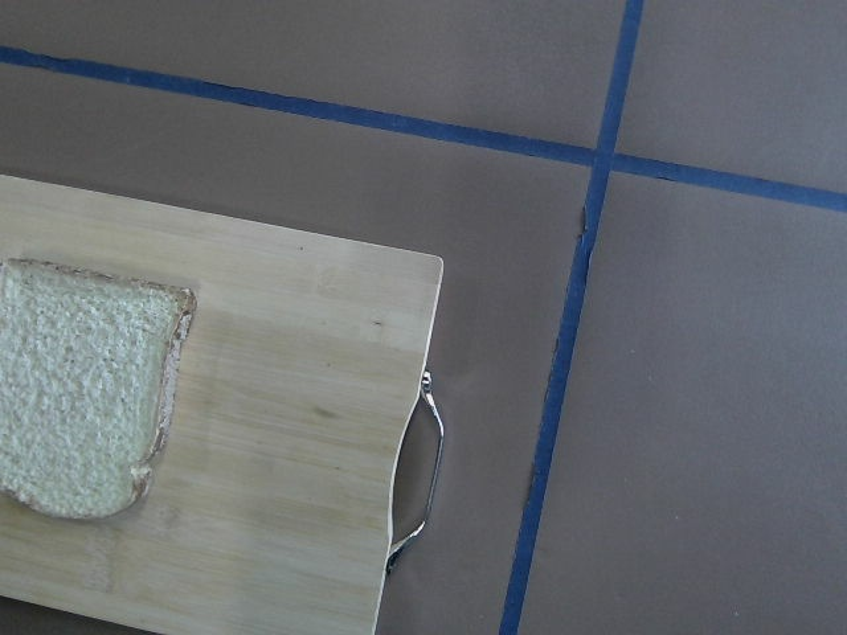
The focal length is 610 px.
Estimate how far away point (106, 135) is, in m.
0.378
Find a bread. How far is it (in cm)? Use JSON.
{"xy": [89, 340], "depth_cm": 34.8}
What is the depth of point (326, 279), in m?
0.355
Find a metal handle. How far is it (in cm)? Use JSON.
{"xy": [428, 397], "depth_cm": 36.0}
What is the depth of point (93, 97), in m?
0.379
